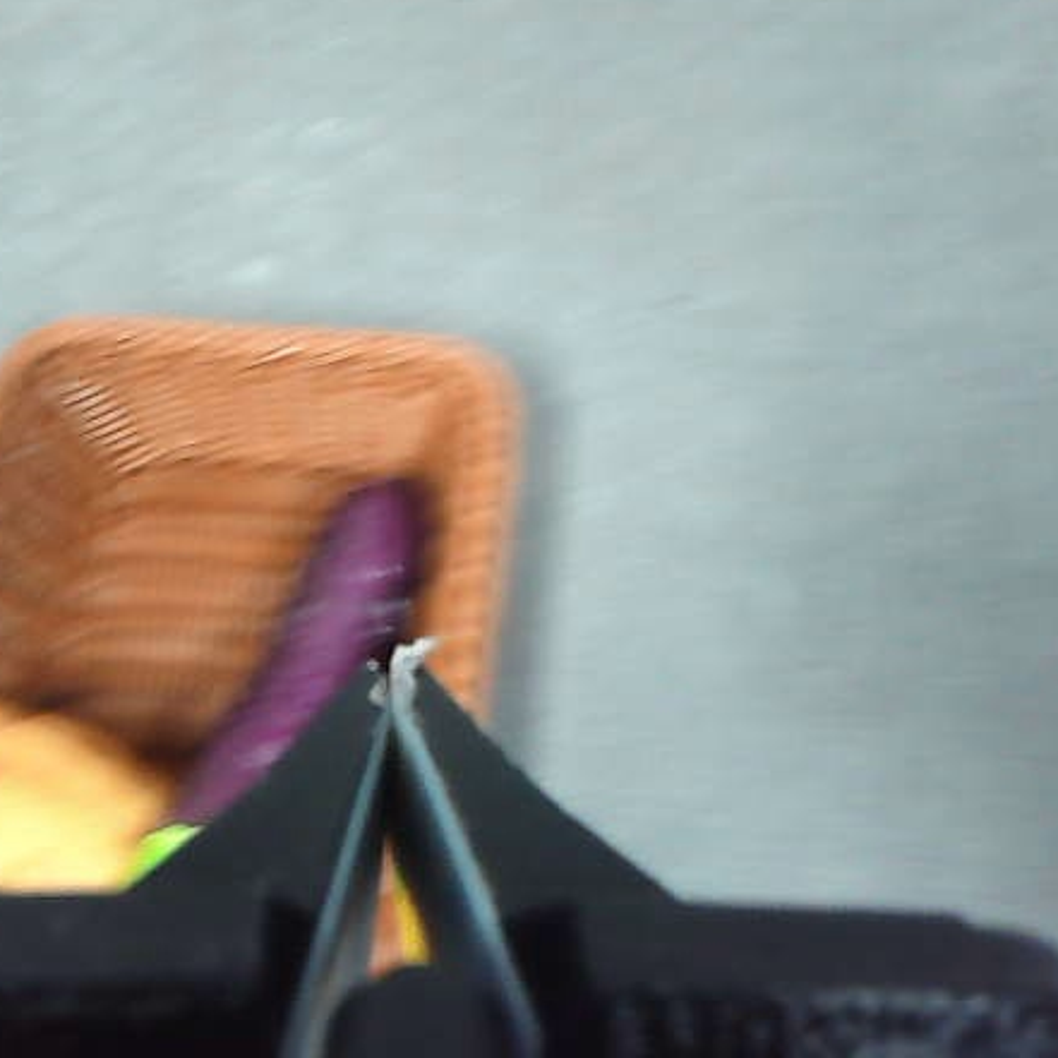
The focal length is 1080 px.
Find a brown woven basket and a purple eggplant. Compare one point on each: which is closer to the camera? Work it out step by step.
Brown woven basket: at (154, 469), depth: about 43.5 cm
Purple eggplant: at (346, 615), depth: about 35.6 cm
Comparison: 35.6 < 43.5
Closer: purple eggplant
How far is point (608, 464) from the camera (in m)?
0.43
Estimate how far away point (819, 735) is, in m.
0.38
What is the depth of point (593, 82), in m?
0.52
